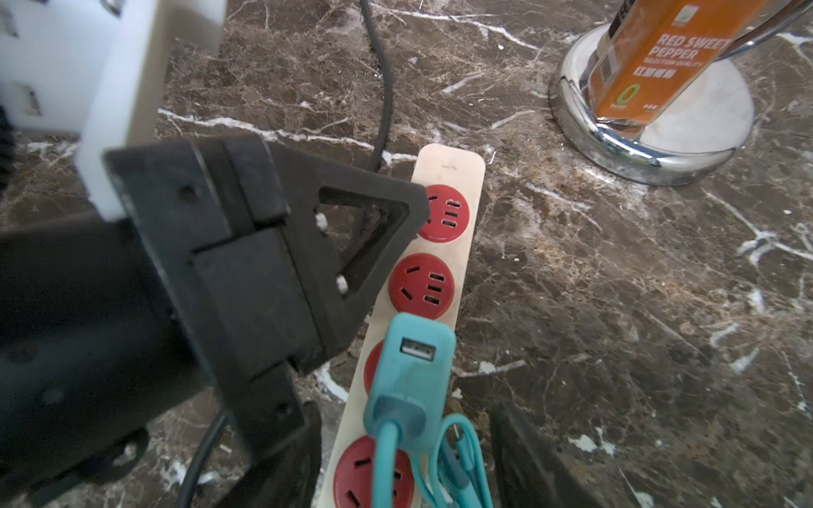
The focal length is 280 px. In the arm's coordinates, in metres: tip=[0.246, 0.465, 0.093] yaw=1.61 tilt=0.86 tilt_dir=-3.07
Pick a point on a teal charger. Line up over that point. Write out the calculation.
Teal charger: at (409, 373)
Going straight down, the gripper lands at: (406, 414)
Error right in the picture ≈ 0.001 m
Error up in the picture ≈ 0.012 m
Picture right, in the arm's axes = (cos(yaw), sin(yaw)) = (cos(1.61), sin(1.61)) = (-0.039, 0.999)
Picture up, in the arm's axes = (-sin(yaw), cos(yaw)) = (-0.999, -0.039)
Move = error right × picture right + error up × picture up = 0.001 × (-0.039, 0.999) + 0.012 × (-0.999, -0.039) = (-0.012, 0.001) m
Target = tip + move = (0.246, 0.465) + (-0.012, 0.001) = (0.234, 0.466) m
Length of the move = √((-0.012)² + 0.001²) = 0.012 m
Already lined up (within 0.02 m)? 0.012 < 0.02, so yes
